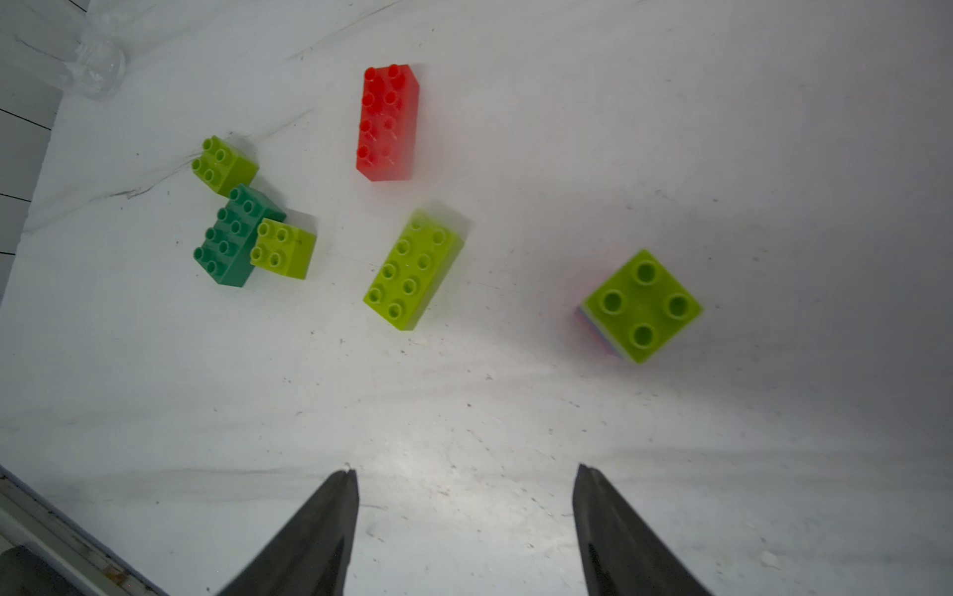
Determine the physical width of the red two-by-four brick located at [388, 121]. Give it in cm. Answer: About 3.5 cm
Of the dark-green two-by-four brick located at [235, 238] and the lime-green two-by-four brick located at [412, 268], which lies nearer to the camera? Answer: The lime-green two-by-four brick
How far does the red two-by-four brick located at [388, 121] lie from the point of view of this shot in cm? Answer: About 21.3 cm
how far is it the lime-green two-by-four brick located at [412, 268] to the red two-by-four brick located at [388, 121]
Give it in cm. Answer: About 9.0 cm
